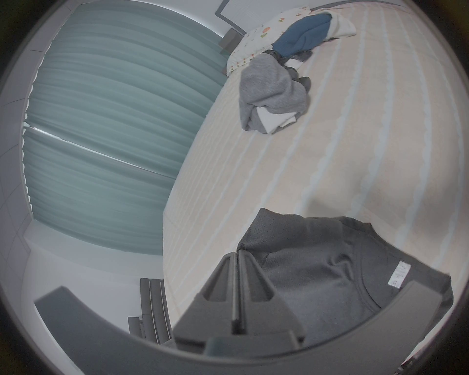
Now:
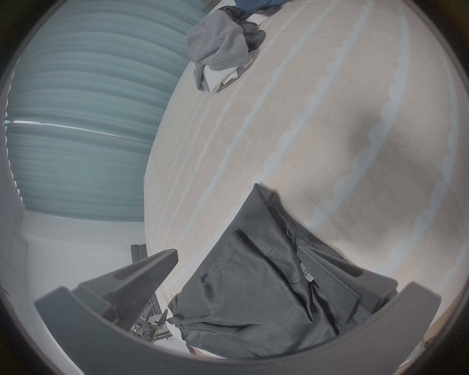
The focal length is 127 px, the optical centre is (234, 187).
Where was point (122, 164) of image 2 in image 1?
[141, 195]
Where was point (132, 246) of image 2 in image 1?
[141, 279]
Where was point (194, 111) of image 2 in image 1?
[241, 150]
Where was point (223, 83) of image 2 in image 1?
[280, 126]
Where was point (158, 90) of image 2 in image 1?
[182, 128]
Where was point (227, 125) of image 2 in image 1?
[298, 167]
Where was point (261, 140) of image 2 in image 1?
[343, 182]
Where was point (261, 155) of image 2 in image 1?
[346, 195]
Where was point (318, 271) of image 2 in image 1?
on the gripper
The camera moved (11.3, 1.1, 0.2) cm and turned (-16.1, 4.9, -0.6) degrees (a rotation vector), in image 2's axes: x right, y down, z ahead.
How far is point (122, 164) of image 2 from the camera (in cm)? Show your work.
In image 1: (141, 195)
Lens distortion: too large to triangulate
Depth by eye: about 123.6 cm
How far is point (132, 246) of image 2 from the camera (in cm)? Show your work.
In image 1: (141, 279)
Lens distortion: too large to triangulate
Depth by eye: about 169.8 cm
